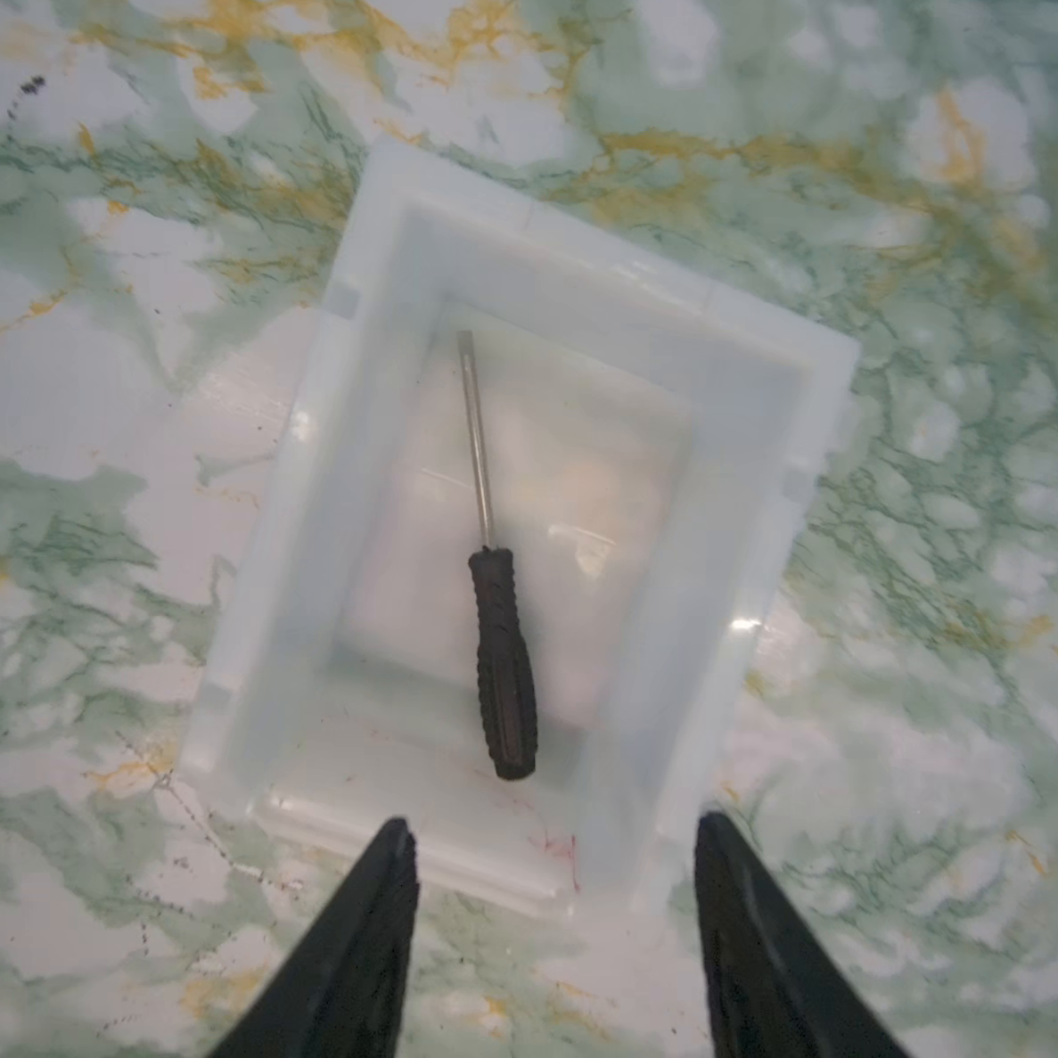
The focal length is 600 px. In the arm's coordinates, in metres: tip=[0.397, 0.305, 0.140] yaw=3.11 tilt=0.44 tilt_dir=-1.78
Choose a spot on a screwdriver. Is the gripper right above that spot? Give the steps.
Screwdriver: at (498, 637)
Where the gripper would land: (506, 660)
Offset right in the image ≈ -0.002 m
Offset up in the image ≈ 0.007 m
Image right, in the arm's axes = (cos(yaw), sin(yaw)) = (cos(3.11), sin(3.11)) = (-1.000, 0.032)
Image up, in the arm's axes = (-sin(yaw), cos(yaw)) = (-0.032, -1.000)
Move = offset right * image right + offset up * image up = -0.002 * (-1.000, 0.032) + 0.007 * (-0.032, -1.000) = (0.002, -0.007) m
New position = tip + move = (0.397, 0.305) + (0.002, -0.007) = (0.399, 0.298) m
Distance to move = sqrt(0.002^2 + (-0.007)^2) = 0.007 m
Lined up (within 0.02 m)? 0.007 < 0.02, so yes
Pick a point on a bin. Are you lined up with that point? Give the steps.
Bin: at (271, 561)
Where the gripper would land: (506, 660)
Offset right in the image ≈ -0.053 m
Offset up in the image ≈ 0.038 m
Image right, in the arm's axes = (cos(yaw), sin(yaw)) = (cos(3.11), sin(3.11)) = (-1.000, 0.032)
Image up, in the arm's axes = (-sin(yaw), cos(yaw)) = (-0.032, -1.000)
Move = offset right * image right + offset up * image up = -0.053 * (-1.000, 0.032) + 0.038 * (-0.032, -1.000) = (0.052, -0.040) m
New position = tip + move = (0.397, 0.305) + (0.052, -0.040) = (0.449, 0.265) m
Distance to move = sqrt(0.052^2 + (-0.040)^2) = 0.066 m
Lined up (within 0.02 m)? 0.066 >= 0.02, so no
